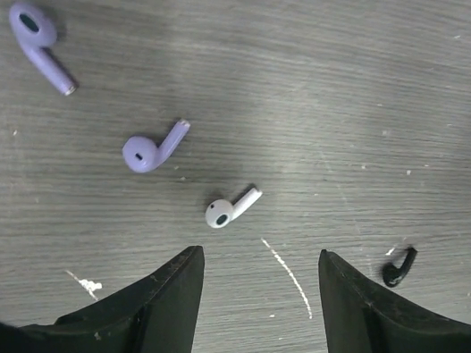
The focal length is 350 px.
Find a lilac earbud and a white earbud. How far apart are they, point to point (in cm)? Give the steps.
Lilac earbud: pixel (144, 156), depth ≈ 15.4 cm
White earbud: pixel (222, 212), depth ≈ 18.4 cm
Offset across the image ≈ 3.9 cm
Depth offset = 18.4 - 15.4 = 3.0 cm
Straight-line distance = sqrt(offset across the image^2 + depth offset^2) = sqrt(3.9^2 + 3.0^2) = 4.9 cm
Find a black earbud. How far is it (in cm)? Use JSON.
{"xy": [392, 274], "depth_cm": 24.1}
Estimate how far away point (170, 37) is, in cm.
14.9
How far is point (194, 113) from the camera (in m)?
0.165
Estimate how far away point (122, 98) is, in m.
0.153
